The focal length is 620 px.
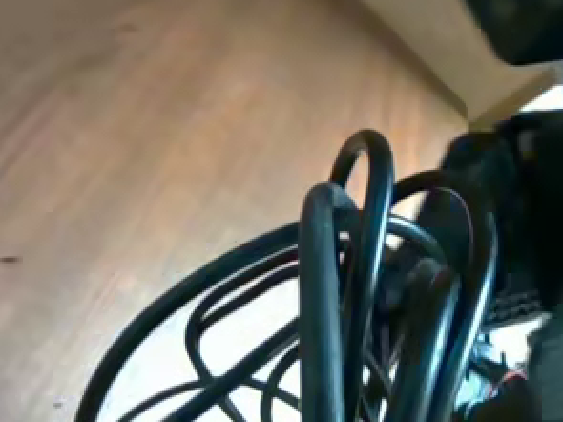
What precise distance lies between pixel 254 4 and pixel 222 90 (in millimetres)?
151

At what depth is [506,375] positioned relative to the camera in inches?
18.53

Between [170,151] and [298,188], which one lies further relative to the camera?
[298,188]

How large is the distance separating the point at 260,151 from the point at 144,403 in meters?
0.231

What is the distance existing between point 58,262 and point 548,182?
246 mm

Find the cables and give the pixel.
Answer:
[357, 337]

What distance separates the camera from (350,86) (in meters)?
0.645

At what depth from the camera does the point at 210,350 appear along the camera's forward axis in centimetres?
35.6

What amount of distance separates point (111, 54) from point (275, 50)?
0.185m

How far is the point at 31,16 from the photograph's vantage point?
414 millimetres

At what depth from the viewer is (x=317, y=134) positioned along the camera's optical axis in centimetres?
55.3

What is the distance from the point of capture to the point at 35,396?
0.935ft

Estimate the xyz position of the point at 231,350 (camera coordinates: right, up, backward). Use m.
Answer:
(-0.028, -0.082, -0.367)

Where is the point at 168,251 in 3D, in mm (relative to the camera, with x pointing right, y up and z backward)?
(-65, -24, -378)

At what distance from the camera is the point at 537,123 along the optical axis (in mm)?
181

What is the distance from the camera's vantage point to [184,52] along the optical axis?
1.625 ft

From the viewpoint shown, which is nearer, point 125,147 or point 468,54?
point 125,147

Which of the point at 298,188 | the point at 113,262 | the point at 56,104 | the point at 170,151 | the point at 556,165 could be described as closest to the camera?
the point at 556,165
